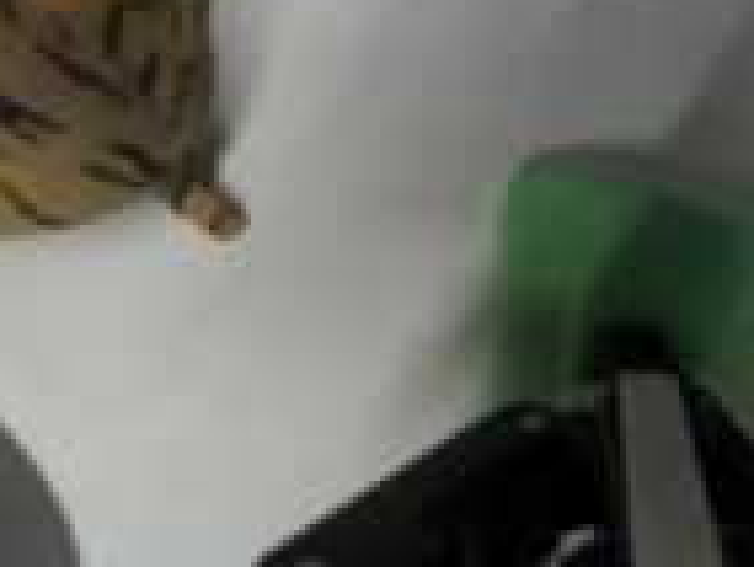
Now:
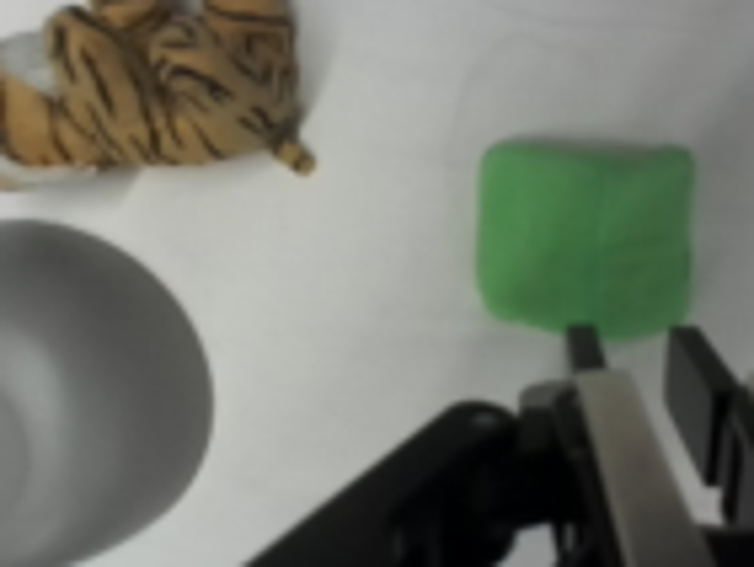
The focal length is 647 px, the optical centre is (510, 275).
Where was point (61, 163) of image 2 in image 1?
out of view
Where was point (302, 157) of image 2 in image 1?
[223, 211]
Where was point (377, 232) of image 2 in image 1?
[350, 331]
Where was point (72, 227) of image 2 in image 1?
out of view
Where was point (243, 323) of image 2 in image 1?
[130, 475]
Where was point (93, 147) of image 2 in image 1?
out of view
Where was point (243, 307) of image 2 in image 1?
[129, 451]
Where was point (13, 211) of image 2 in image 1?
out of view
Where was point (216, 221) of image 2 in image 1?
[78, 316]
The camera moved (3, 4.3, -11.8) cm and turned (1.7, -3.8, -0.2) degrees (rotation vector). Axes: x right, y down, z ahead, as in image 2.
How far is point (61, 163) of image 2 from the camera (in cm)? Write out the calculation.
In image 1: out of view, so can't triangulate
Depth by eye ~ 26.9 cm
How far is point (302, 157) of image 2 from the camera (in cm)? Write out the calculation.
In image 1: (223, 211)
Lens distortion: small
Corrected for the turn = (223, 211) rotated by (-1.7, 3.8, 0.2) degrees = (274, 231)
Disparity in y = 231 - 157 = 74 px
Pixels from centre = 231 - 275 = -44 px
Depth = (focal length * move down - pixels from centre * move ahead) / disparity = (647 * 4.3 - (-44) * (-11.8)) / 74 = (2782.1 - 519.2) / 74 = 2262.9 / 74 = 30.6 cm
